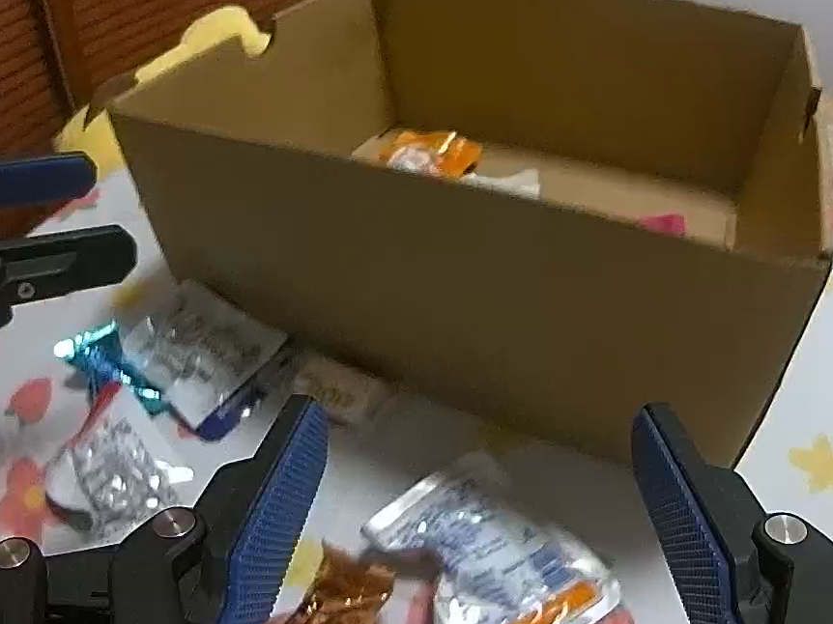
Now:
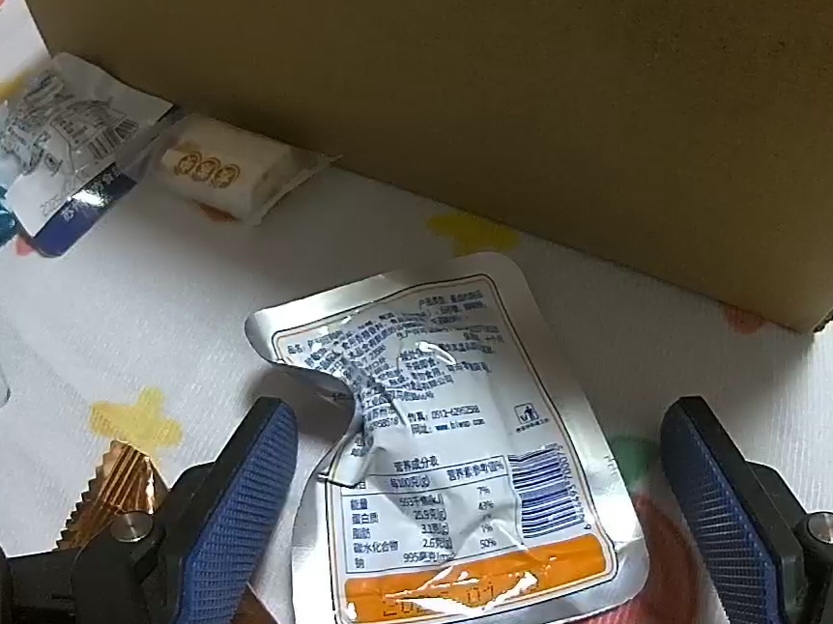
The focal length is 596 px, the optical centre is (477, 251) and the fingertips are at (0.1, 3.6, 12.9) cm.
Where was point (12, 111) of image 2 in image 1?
[158, 326]
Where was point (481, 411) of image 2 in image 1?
[504, 538]
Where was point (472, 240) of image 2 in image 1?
[500, 441]
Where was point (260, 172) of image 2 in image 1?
[366, 398]
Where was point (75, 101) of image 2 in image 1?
[213, 327]
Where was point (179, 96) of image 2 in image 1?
[290, 329]
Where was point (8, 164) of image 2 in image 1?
[163, 370]
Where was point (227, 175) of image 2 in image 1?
[345, 399]
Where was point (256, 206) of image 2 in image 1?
[367, 419]
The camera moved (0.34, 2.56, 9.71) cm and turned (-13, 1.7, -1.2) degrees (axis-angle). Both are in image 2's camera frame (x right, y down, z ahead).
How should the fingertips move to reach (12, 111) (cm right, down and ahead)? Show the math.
Same point in image 1: (158, 326)
Lens distortion: too large to triangulate
Depth ≈ 16.9 cm
Right of the camera ≈ -17.5 cm
Down from the camera ≈ -5.3 cm
From the fingertips = (right, down, depth) - fingertips = (-17.5, -5.3, 16.9) - (0.1, 3.6, 12.9) = (-17.6, -8.9, 4.0) cm
Between the fingers? no
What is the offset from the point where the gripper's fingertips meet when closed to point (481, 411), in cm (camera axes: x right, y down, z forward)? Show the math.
Same point in image 1: (504, 538)
Lens distortion: too large to triangulate
Depth ≈ 11.0 cm
Right of the camera = (x - centre x) * depth / focal length = (481 - 477) * 11.0 / 596 = 0.1 cm
Down from the camera = (y - centre y) * depth / focal length = (411 - 251) * 11.0 / 596 = 3.0 cm
From the fingertips = (right, down, depth) - fingertips = (0.1, 3.0, 11.0) - (0.1, 3.6, 12.9) = (0.0, -0.6, -1.9) cm
Between the fingers? maybe
